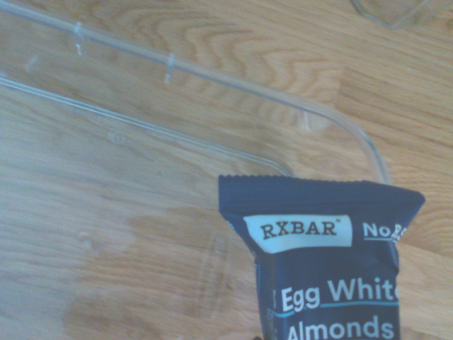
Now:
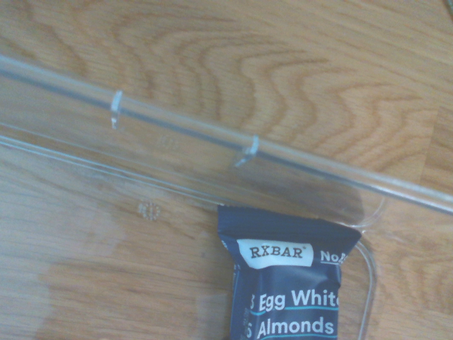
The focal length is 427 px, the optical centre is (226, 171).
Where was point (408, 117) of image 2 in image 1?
[318, 74]
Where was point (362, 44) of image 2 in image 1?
[279, 19]
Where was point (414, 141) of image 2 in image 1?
[323, 92]
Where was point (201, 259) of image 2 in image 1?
[156, 177]
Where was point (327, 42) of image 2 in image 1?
[251, 18]
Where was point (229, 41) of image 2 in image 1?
[175, 16]
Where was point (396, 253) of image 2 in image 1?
[312, 179]
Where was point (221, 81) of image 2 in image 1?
[169, 44]
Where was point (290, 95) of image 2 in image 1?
[224, 56]
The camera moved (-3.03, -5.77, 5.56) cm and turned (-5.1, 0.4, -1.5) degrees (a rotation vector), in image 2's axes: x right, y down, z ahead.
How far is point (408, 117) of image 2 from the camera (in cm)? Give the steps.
Same point in image 1: (318, 74)
Lens distortion: small
Without the rotation = (318, 74) rotated by (5.1, -0.4, 1.5) degrees = (320, 36)
Disparity in x = 320 − 408 = -88 px
Pixels from centre = 320 − 226 = 94 px
Depth = (focal length × move right − pixels from centre × move ahead) ÷ disparity = (427 × (-3.03) − 94 × 5.56) ÷ (-88) = (-1293.81 − 522.64) ÷ (-88) = -1816.45 ÷ (-88) = 20.6 cm
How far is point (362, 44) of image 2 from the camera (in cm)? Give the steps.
Same point in image 1: (279, 19)
Lens distortion: small
Without the rotation = (279, 19) rotated by (5.1, -0.4, 1.5) degrees = (282, -24)
Disparity in x = 282 − 362 = -80 px
Pixels from centre = 282 − 226 = 56 px
Depth = (focal length × move right − pixels from centre × move ahead) ÷ disparity = (427 × (-3.03) − 56 × 5.56) ÷ (-80) = (-1293.81 − 311.36) ÷ (-80) = -1605.17 ÷ (-80) = 20.1 cm
